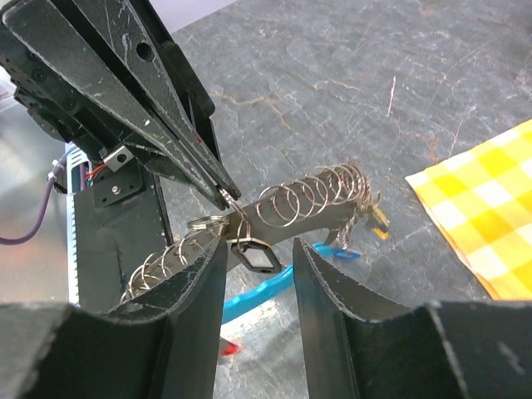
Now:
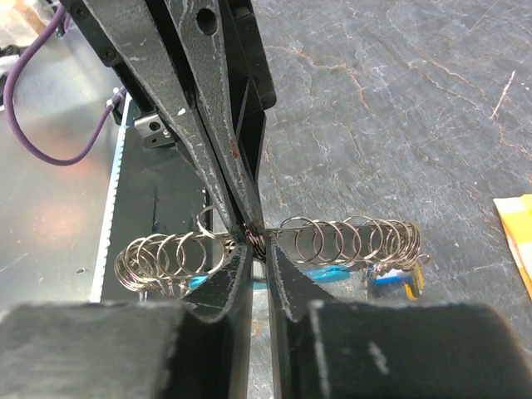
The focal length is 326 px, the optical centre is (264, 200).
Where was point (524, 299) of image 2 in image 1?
[448, 250]
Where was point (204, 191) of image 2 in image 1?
[164, 233]
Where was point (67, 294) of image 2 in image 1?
hidden
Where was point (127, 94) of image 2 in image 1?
[69, 161]
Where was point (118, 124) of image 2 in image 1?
[64, 193]
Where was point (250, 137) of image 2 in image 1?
moved
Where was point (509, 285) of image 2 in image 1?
[434, 242]
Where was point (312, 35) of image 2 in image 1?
[229, 78]
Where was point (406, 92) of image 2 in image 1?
[318, 109]
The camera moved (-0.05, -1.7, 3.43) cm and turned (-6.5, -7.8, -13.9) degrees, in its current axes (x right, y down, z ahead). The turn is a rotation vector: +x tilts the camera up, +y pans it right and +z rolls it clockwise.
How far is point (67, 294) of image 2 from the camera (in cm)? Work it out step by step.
In image 1: hidden, so can't triangulate
Estimated depth ≈ 34.3 cm
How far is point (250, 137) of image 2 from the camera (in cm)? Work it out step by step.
In image 1: it moved, so can't triangulate
Estimated depth ≈ 16.4 cm
